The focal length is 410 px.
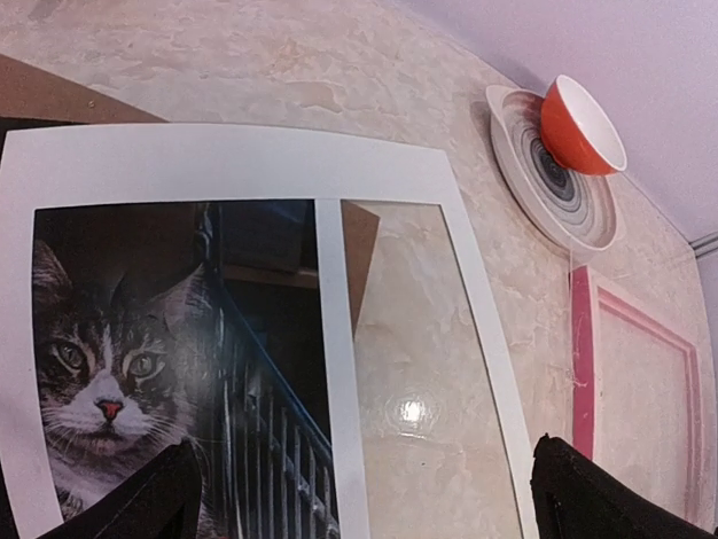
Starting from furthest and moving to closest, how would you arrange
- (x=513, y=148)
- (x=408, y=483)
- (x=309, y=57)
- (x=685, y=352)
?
(x=685, y=352) > (x=513, y=148) > (x=309, y=57) > (x=408, y=483)

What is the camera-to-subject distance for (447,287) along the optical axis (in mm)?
262

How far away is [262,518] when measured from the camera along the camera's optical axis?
0.157m

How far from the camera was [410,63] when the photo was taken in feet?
1.103

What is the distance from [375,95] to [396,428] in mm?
238

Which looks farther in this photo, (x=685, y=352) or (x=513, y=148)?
(x=685, y=352)

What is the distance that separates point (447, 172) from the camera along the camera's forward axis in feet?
0.986

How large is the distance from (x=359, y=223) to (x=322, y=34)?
17.8 centimetres

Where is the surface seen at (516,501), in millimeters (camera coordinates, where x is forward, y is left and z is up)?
(230, -107, -157)

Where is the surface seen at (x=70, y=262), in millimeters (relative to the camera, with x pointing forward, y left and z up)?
(157, 135, 3)

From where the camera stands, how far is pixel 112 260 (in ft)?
0.549

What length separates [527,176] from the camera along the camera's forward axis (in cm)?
33.6

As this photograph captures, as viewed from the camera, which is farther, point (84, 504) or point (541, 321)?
point (541, 321)

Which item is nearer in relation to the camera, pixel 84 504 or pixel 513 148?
pixel 84 504

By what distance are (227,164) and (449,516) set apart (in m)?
0.240

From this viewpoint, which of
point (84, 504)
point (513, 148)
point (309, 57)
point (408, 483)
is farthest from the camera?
point (513, 148)

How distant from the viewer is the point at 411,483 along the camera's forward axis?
201 millimetres

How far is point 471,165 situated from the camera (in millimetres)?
320

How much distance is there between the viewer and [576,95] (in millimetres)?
368

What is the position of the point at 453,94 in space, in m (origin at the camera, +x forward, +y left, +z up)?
(0.349, -0.088, 0.164)

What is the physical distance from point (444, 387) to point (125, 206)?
20.4cm

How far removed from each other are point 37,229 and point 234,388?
12.5cm

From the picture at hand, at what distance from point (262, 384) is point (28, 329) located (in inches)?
4.51
